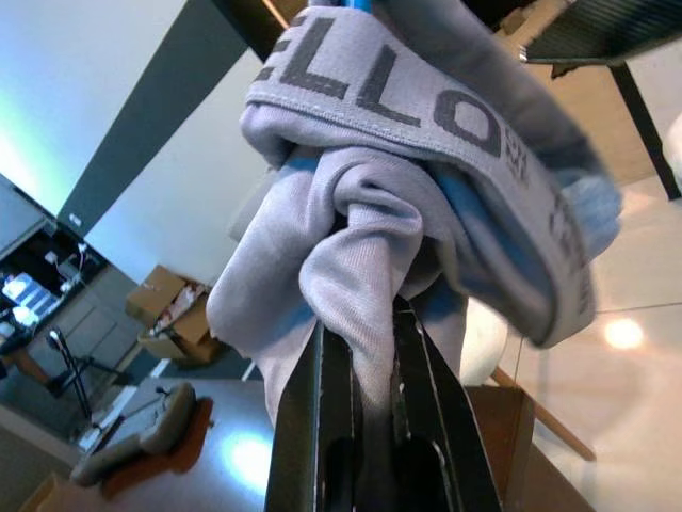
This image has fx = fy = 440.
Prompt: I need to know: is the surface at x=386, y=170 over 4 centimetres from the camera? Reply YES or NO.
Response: YES

